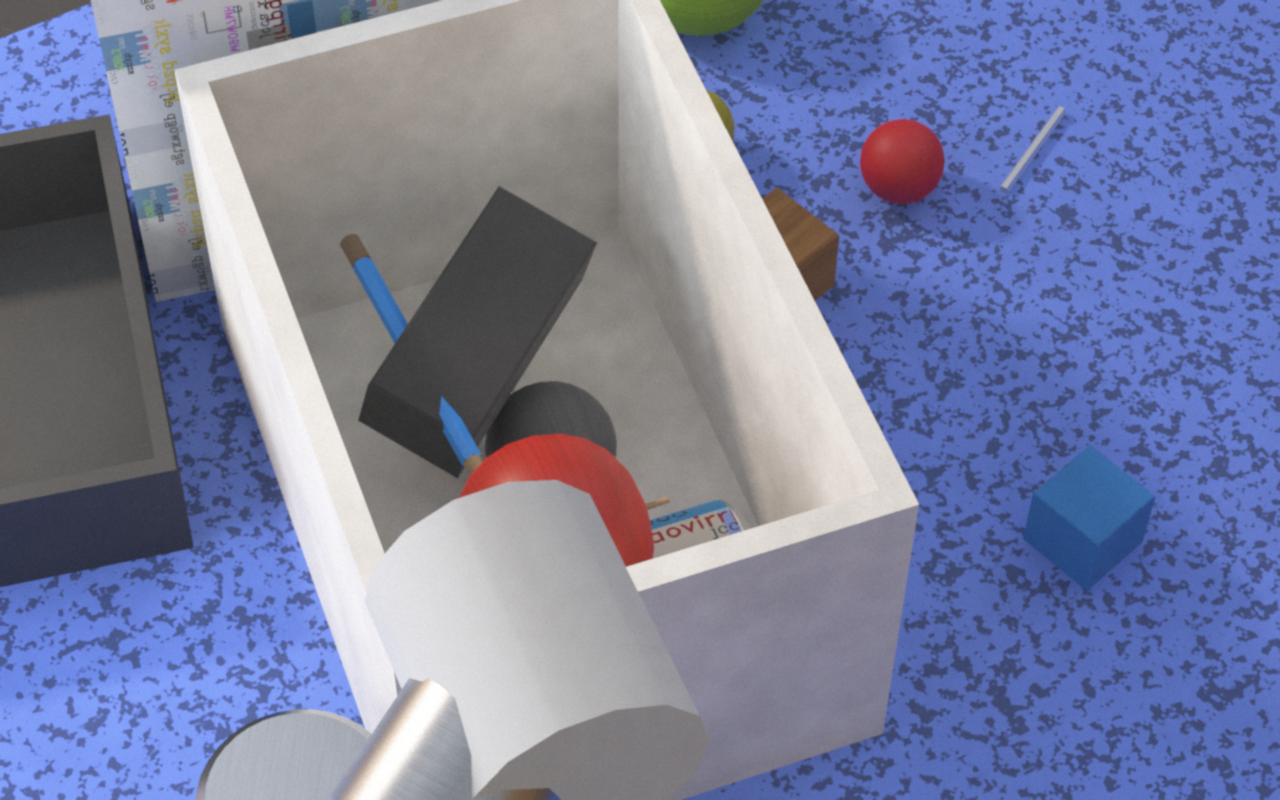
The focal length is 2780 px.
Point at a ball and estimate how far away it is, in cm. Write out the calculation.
Pixel: (902, 161)
Endpoints: (860, 161), (944, 161)
Apparent size = 944 − 860 = 84 px
Real size ≈ 3.9 cm
Depth = focal length × real size / apparent size = 2780 × 3.9 / 84 = 129.1 cm
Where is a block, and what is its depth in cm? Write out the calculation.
Pixel: (477, 328)
Endpoints: (403, 446), (548, 215)
Apparent size = √((548 − 403)² + (446 − 215)²) = 273 px
Real size ≈ 11.7 cm
Depth = focal length × real size / apparent size = 2780 × 11.7 / 273 = 119.1 cm
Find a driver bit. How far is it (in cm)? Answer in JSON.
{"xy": [1032, 150], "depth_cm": 133.2}
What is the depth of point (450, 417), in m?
1.135
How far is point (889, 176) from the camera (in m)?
1.291
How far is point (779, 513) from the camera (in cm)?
116.5
